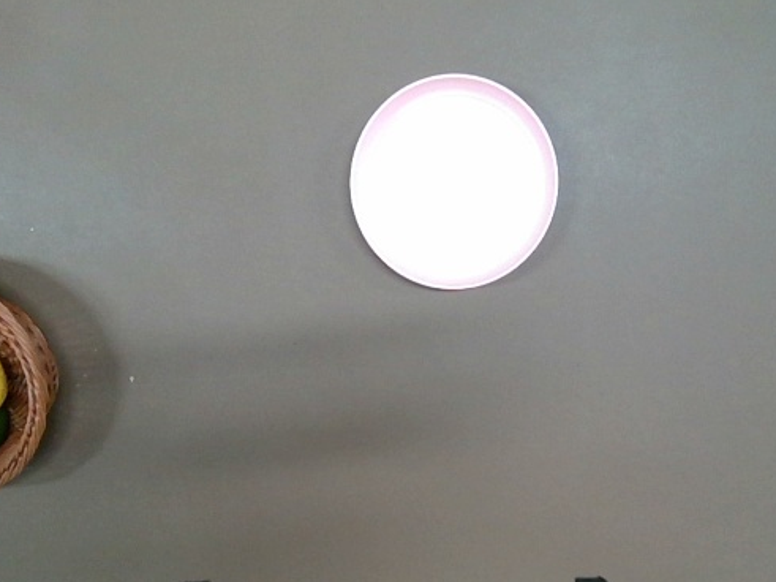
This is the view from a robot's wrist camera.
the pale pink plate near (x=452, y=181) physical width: 198 mm
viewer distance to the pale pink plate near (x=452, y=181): 589 mm
